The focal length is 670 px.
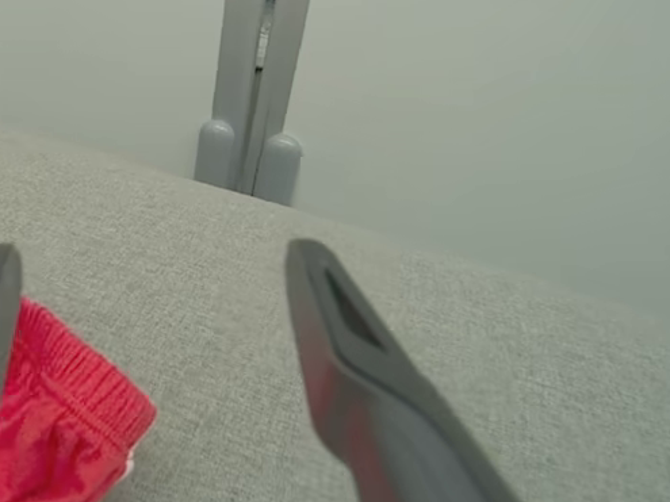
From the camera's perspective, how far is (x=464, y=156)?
66.5 centimetres

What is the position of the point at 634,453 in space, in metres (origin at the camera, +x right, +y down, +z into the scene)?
(0.103, 0.072, 0.284)

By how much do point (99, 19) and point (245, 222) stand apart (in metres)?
0.404

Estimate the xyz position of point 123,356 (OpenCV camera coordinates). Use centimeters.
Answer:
(-7.8, 4.1, 24.7)

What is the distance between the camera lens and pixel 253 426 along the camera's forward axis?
0.791 ft

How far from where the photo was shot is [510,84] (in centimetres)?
62.1

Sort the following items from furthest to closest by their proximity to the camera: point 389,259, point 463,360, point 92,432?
point 389,259 → point 463,360 → point 92,432

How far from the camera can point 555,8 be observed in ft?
1.909

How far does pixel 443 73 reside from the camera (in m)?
0.623

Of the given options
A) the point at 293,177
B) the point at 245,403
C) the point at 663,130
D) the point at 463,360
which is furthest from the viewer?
the point at 293,177

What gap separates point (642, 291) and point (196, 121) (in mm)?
439

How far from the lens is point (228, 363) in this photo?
26.1 cm

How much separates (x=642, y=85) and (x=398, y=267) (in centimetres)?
35.5

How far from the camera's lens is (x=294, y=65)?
64.1 cm

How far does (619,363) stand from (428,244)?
1.307ft

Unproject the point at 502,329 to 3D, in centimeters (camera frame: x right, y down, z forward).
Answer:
(6.9, 3.4, 32.8)

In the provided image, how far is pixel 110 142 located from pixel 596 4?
1.520 feet

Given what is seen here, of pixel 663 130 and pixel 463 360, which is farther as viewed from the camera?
pixel 663 130

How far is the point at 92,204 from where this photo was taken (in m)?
0.325

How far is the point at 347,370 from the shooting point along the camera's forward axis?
89 mm

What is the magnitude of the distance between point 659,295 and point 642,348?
0.398 m

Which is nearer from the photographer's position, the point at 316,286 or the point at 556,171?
the point at 316,286
